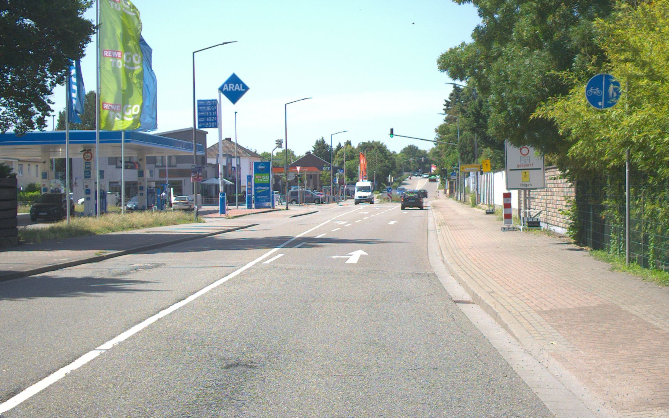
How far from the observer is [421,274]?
20886mm

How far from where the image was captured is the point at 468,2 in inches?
1138

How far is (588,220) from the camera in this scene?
28802mm

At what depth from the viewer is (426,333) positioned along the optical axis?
1283cm

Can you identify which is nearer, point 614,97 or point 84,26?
point 614,97

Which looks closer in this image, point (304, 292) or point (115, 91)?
point (304, 292)

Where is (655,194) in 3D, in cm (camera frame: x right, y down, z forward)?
(545, -17, 2009)

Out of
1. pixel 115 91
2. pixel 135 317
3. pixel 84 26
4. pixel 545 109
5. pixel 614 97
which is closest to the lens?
pixel 135 317

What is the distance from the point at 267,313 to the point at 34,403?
6336mm

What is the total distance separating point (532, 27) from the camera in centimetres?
2712

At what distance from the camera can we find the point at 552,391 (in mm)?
9212

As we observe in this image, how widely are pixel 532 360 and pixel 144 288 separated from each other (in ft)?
30.9

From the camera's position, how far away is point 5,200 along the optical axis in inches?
1258

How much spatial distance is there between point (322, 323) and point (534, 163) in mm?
25508

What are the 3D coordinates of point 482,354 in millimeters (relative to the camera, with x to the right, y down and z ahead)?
(1403, 1395, 11173)

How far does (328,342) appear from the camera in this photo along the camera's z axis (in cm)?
1202

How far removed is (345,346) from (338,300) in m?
4.83

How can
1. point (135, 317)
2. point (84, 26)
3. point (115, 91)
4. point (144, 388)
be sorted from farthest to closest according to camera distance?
point (115, 91), point (84, 26), point (135, 317), point (144, 388)

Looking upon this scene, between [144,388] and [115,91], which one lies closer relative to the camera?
[144,388]

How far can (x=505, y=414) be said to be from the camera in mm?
8275

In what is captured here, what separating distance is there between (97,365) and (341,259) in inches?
596

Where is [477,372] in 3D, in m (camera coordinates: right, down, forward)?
(1.24, 1.42, 10.15)

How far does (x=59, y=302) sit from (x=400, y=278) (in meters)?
6.20
